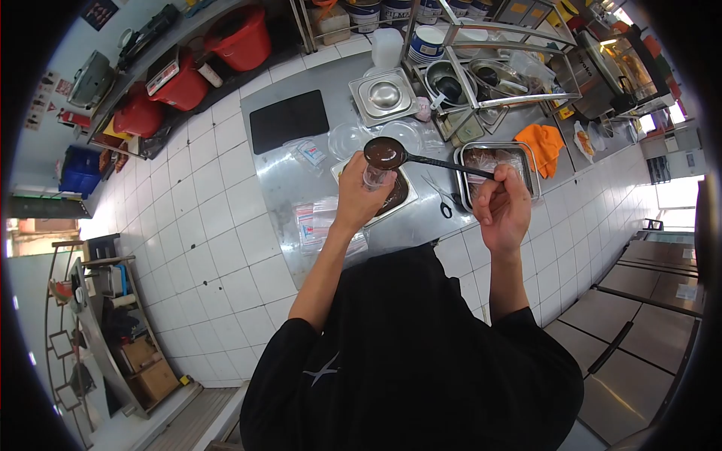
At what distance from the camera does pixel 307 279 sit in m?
0.414

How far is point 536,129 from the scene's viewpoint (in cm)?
61.3

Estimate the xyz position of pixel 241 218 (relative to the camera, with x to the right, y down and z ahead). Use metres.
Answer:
(-0.876, -0.093, 1.541)

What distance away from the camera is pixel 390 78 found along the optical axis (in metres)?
0.602

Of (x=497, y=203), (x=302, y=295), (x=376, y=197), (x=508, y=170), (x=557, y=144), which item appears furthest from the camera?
(x=557, y=144)

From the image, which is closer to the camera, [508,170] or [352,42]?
[508,170]

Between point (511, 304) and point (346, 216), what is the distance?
34.2cm

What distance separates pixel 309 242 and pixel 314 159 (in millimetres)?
231

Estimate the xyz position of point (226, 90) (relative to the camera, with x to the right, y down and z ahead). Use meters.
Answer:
(-1.174, -1.234, 1.493)

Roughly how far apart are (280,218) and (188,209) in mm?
1481

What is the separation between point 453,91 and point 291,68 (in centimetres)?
158.5

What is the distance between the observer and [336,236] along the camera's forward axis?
1.269 ft

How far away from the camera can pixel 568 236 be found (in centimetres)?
152.0

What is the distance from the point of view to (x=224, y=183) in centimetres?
155.0

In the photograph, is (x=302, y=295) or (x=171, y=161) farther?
(x=171, y=161)

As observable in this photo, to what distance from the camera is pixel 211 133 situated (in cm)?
153.7

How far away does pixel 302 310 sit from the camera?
412 mm

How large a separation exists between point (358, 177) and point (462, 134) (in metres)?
0.418

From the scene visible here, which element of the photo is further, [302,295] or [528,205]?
[302,295]

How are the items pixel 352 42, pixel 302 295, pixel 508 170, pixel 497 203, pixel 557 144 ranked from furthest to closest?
pixel 352 42
pixel 557 144
pixel 302 295
pixel 497 203
pixel 508 170

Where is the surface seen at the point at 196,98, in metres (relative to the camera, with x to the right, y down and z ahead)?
(-1.373, -1.114, 1.326)

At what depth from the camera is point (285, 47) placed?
4.411 ft

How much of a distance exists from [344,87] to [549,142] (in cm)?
78.3
